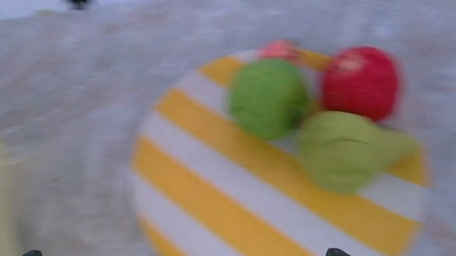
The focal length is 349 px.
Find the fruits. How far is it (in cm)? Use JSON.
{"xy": [307, 137], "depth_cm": 27.7}
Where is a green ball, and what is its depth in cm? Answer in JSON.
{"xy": [270, 97], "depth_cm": 27.7}
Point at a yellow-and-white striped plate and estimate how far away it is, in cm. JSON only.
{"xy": [244, 222], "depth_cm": 29.9}
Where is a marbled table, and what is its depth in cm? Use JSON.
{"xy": [68, 106], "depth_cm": 42.0}
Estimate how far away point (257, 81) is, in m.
0.285
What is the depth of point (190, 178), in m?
0.329
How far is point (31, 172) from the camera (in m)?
0.387
